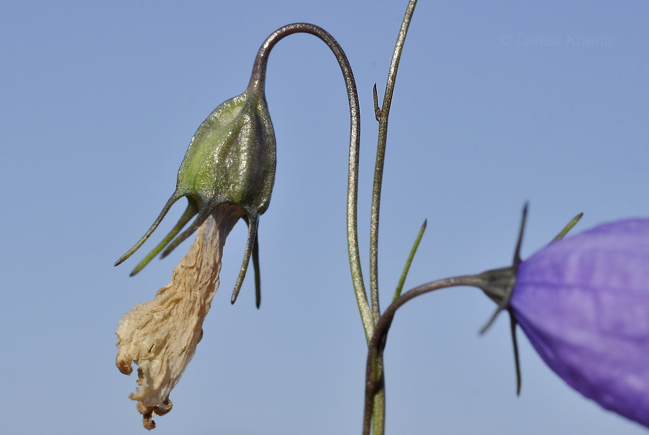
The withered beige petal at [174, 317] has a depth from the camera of 3 inches.
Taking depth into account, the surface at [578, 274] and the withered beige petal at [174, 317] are 1 inch apart.
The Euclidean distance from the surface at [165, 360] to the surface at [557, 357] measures 1 inch.
